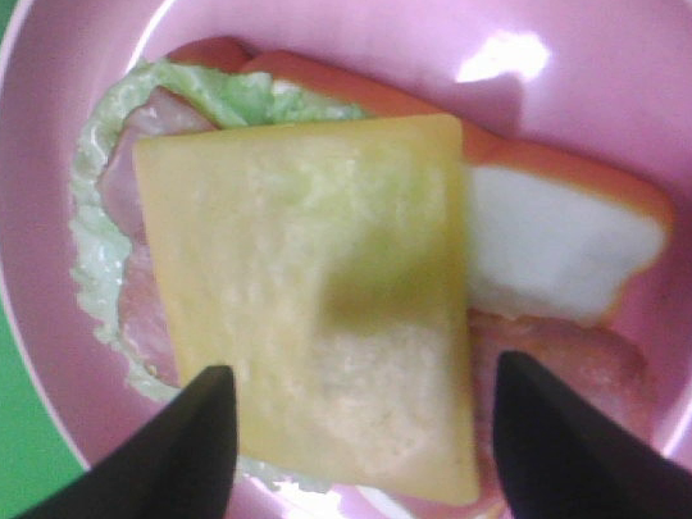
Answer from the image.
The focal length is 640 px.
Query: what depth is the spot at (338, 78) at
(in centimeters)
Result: roughly 14.7 cm
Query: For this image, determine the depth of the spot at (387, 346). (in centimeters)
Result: roughly 13.8 cm
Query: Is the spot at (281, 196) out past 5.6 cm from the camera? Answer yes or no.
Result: yes
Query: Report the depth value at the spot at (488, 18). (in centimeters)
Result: roughly 13.8 cm
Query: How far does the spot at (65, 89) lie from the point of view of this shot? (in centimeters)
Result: roughly 17.7 cm
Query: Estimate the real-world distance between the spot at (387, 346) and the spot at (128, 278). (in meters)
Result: roughly 0.078 m
